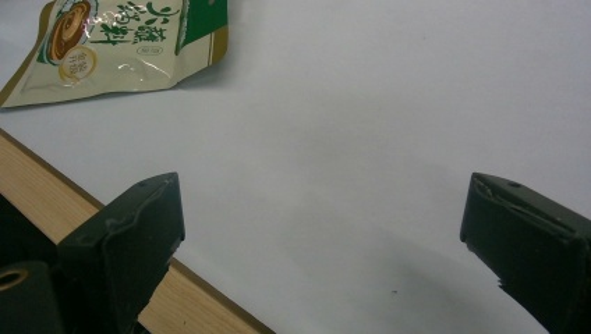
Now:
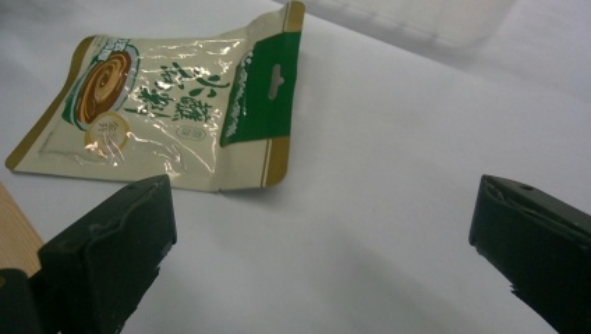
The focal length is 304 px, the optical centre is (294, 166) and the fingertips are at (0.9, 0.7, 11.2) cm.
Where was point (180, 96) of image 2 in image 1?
[137, 26]
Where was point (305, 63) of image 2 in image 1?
out of view
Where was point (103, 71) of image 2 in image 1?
[67, 17]
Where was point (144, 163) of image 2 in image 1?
[112, 79]
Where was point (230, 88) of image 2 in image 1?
[179, 13]
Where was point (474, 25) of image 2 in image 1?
out of view
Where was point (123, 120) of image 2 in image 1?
[90, 50]
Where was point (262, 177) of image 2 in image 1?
[209, 58]
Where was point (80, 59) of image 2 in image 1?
[46, 17]
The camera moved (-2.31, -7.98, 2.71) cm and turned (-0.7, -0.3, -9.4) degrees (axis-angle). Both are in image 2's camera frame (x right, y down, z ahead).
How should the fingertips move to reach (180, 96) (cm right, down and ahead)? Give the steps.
Same point in image 1: (137, 26)
Lens distortion: small
Without the rotation = (137, 26) rotated by (0.7, 0.3, 9.4) degrees = (163, -2)
Disparity in y = -2 - 96 = -98 px
Pixels from centre = -2 - 166 = -168 px
Depth = (focal length · move down - pixels from centre · move ahead) / disparity = (304 · (-7.98) - (-168) · 2.71) / (-98) = (-2425.92 - (-455.28)) / (-98) = -1970.64 / (-98) = 20.1 cm
Right of the camera = (x - centre x) · depth / focal length = (180 - 294) · 20.1 / 304 = -7.5 cm
Down from the camera = (y - centre y) · depth / focal length = (96 - 166) · 20.1 / 304 = -4.6 cm
From the fingertips = (right, down, depth) - fingertips = (-7.5, -4.6, 20.1) - (0.9, 0.7, 11.2) = (-8.4, -5.3, 8.9) cm
Is that point where the fingertips would close? no
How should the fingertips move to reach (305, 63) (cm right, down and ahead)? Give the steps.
Same point in image 1: out of view, so can't triangulate
Depth ≈ 21.6 cm
Right of the camera = (x - centre x) · depth / focal length = (305 - 294) · 21.6 / 304 = 0.8 cm
Down from the camera = (y - centre y) · depth / focal length = (63 - 166) · 21.6 / 304 = -7.3 cm
From the fingertips = (right, down, depth) - fingertips = (0.8, -7.3, 21.6) - (0.9, 0.7, 11.2) = (-0.1, -8.0, 10.4) cm
Is that point where the fingertips would close? no
